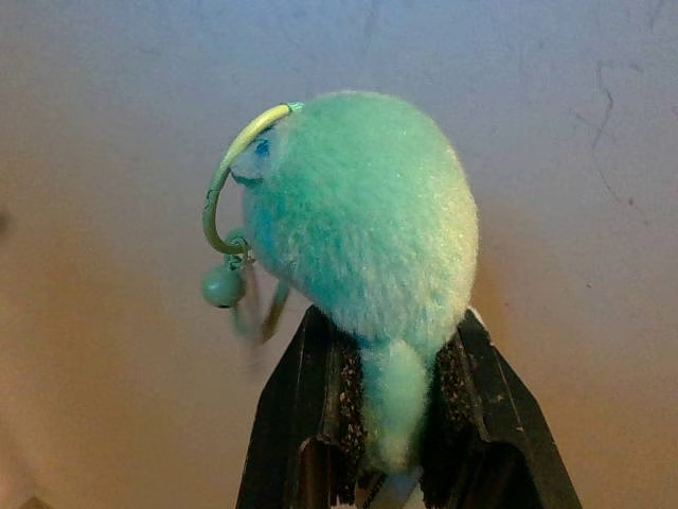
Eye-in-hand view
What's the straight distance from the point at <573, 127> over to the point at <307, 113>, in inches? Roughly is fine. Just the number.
5
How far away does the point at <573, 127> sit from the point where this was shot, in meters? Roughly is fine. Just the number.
0.17
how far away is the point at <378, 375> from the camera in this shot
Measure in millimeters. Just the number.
75
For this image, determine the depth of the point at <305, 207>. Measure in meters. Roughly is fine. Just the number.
0.08
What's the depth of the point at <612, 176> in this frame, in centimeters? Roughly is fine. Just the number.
17
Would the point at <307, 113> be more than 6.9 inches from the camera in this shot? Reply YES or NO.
NO.
